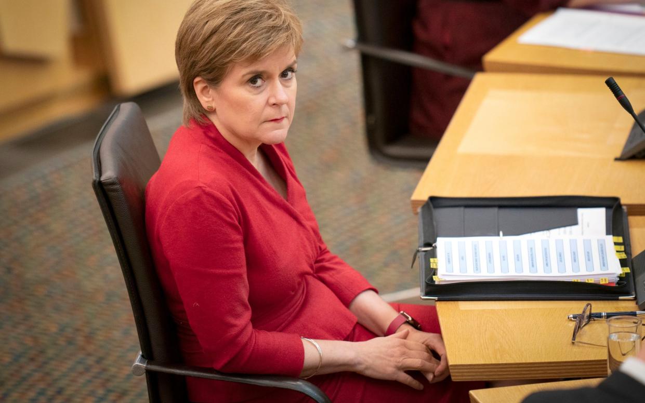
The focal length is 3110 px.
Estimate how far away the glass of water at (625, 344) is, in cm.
497.3
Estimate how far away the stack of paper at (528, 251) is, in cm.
523.3
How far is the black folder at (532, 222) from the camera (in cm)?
531.7
